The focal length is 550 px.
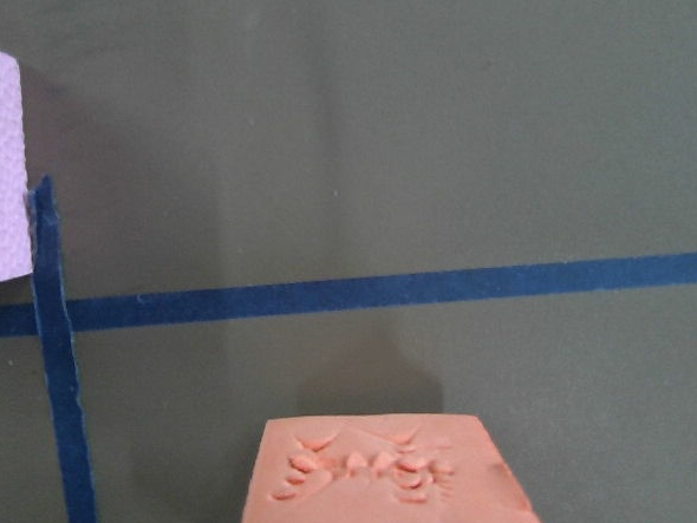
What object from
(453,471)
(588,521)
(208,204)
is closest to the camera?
(453,471)

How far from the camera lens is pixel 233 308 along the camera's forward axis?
0.575 ft

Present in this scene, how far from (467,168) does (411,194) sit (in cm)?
2.0

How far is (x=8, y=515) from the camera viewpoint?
0.580 feet

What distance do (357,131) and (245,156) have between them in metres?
0.037

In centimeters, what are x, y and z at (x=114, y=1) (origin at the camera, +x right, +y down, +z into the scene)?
(-7.2, -8.0, 16.6)

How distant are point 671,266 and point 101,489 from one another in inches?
8.04

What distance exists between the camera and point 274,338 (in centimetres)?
17.7

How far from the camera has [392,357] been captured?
0.594ft

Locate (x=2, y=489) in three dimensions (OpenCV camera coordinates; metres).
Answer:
(-0.112, 0.074, 0.175)

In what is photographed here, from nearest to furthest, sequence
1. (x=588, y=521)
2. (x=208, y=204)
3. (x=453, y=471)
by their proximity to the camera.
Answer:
(x=453, y=471) → (x=208, y=204) → (x=588, y=521)

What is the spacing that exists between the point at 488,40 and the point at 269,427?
0.137 m

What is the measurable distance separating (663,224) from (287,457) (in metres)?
0.147

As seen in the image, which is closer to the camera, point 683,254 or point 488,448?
point 488,448

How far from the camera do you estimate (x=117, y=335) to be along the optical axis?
173 millimetres

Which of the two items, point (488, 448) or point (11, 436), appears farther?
point (11, 436)

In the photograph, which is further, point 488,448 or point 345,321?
point 345,321

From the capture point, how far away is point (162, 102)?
0.555ft

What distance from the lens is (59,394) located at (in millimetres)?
173

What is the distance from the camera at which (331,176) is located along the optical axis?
0.578 feet

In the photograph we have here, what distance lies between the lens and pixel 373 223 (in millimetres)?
178

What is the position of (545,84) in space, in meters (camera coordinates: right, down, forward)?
(0.065, -0.058, 0.181)

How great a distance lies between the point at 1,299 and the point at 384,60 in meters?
0.141
